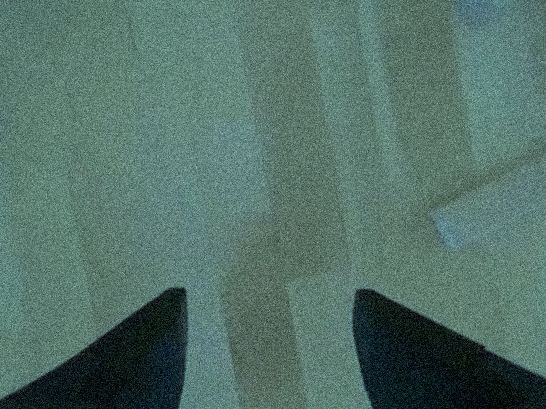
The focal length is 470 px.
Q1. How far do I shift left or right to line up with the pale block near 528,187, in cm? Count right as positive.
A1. 19.4

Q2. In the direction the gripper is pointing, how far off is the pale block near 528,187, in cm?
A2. 21.0

